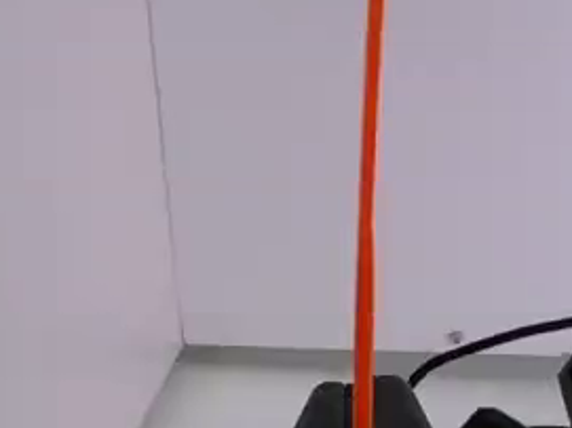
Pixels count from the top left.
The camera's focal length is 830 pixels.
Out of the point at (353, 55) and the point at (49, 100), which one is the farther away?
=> the point at (353, 55)
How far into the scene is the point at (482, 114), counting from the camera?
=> ~31.0 inches
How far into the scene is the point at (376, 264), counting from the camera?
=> ~34.5 inches
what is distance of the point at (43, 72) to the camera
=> ~23.5 inches
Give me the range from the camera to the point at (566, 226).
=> ~32.3 inches
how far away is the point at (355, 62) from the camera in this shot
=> ~31.0 inches
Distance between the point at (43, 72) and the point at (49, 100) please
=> ~0.9 inches
